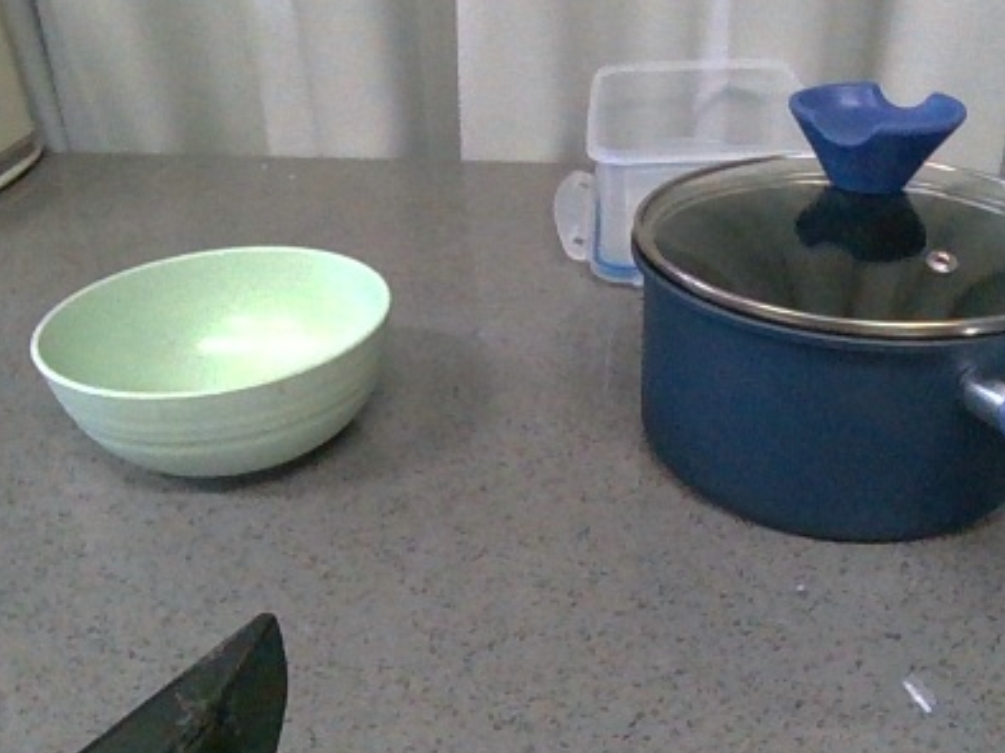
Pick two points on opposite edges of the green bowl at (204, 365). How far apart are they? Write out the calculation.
Physical size ~ 12.3 cm
Edges: (34, 361), (380, 361)
Apparent size = 380 - 34 = 346 px
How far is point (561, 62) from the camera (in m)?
0.710
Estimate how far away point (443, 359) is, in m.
0.482
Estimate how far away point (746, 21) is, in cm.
68.4
